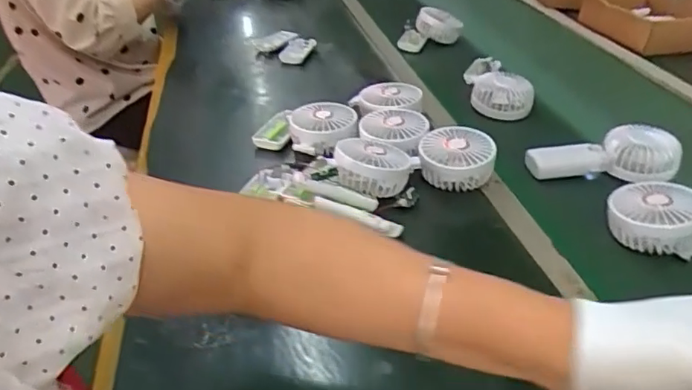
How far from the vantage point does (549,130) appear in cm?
77.7

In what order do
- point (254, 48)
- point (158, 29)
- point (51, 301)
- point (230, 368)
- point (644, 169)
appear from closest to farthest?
point (51, 301) < point (230, 368) < point (644, 169) < point (254, 48) < point (158, 29)

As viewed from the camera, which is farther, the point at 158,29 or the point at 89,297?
the point at 158,29

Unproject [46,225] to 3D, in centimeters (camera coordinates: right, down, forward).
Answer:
(-13.3, 1.4, 24.2)

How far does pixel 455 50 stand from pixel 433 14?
0.267 ft

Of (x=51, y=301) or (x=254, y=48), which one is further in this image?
(x=254, y=48)

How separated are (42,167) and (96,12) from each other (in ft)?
2.575

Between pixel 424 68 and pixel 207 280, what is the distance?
2.633 feet

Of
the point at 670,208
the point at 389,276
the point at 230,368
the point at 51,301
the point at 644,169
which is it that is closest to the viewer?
the point at 51,301

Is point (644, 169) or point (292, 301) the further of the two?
point (644, 169)

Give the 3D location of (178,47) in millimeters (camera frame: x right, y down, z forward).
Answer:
(-320, -283, 1041)

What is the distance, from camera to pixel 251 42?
1.026 metres

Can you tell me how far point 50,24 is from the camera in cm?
91.5

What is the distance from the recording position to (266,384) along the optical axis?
0.445 metres

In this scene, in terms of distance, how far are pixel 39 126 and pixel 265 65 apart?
75.0cm

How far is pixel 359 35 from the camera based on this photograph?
1065mm

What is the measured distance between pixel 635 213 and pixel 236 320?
0.413 m

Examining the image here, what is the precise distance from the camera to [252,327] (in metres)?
0.473

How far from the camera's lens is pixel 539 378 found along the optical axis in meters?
0.314

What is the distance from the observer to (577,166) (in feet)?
2.184

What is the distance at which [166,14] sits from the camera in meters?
1.105

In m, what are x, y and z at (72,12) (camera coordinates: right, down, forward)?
(-0.456, -0.304, 0.904)

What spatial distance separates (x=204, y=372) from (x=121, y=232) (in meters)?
0.217
